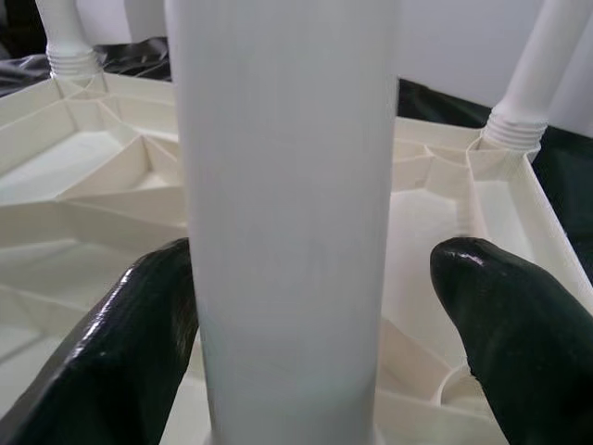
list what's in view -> Two dark gripper fingers, white cylindrical posts, a cream ribbed plastic panel, and some dark sheeting behind it.
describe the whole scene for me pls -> A close-up from the gripper shows a thick white post between two glossy dark fingers. Behind it is a cream plastic panel with raised ribs, with more white posts standing at its far corners. Black material and pale surfaces fill the background.
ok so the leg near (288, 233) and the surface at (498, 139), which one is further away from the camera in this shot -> surface at (498, 139)
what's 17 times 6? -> 102
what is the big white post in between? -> the two dark gripper fingers
